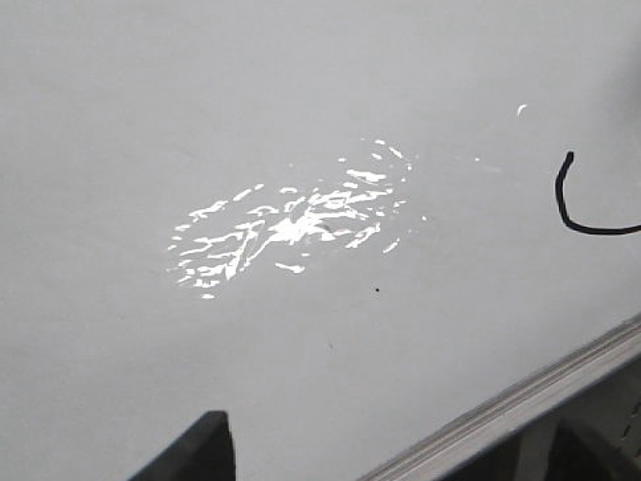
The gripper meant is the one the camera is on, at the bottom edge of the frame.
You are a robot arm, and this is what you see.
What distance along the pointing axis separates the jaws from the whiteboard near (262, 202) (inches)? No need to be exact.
Something like 6 inches.
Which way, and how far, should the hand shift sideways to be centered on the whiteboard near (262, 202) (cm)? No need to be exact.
Just about 5 centimetres left.
